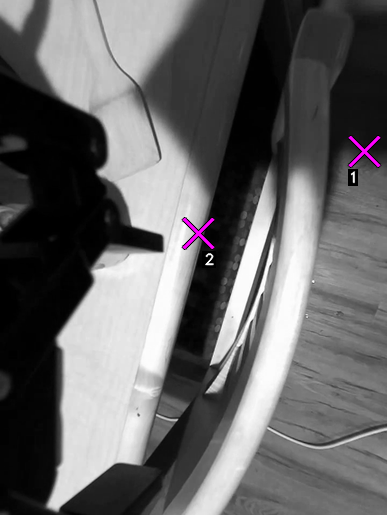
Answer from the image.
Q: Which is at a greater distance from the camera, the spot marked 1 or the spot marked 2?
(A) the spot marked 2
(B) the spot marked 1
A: B
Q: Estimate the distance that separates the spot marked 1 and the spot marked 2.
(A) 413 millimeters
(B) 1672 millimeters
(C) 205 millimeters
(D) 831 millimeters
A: D
